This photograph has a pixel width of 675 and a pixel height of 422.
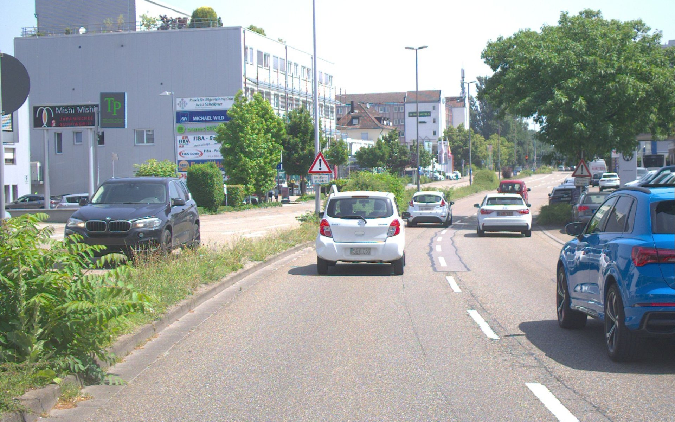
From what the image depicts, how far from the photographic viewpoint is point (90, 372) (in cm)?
922

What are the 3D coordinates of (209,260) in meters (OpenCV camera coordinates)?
(-2.14, 0.91, 20.48)

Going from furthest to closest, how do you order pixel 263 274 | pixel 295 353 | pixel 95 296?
1. pixel 263 274
2. pixel 295 353
3. pixel 95 296

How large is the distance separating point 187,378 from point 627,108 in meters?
41.4

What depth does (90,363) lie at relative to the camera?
30.7ft

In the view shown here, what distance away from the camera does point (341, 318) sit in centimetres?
1446

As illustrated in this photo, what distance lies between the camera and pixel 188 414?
8.14m

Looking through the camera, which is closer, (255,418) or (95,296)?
(255,418)

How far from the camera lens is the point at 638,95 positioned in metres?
45.1

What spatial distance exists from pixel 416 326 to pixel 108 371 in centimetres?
491

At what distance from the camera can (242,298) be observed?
55.1 ft

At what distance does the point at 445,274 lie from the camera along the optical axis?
70.8ft

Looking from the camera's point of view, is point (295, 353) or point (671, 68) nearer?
point (295, 353)

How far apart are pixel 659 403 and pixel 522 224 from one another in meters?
29.4

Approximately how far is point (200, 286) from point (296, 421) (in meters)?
8.98

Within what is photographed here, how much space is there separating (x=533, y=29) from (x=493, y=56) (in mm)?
3576

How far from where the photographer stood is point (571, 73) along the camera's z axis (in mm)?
46424

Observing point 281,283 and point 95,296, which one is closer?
point 95,296

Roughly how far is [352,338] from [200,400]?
3915 mm

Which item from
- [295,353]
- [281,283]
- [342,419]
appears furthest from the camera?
[281,283]

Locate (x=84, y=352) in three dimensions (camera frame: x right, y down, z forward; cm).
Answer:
(-194, 113, 933)

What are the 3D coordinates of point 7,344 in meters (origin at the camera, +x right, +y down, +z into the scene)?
(-2.44, 1.02, 8.97)

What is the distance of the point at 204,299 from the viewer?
15.6 m
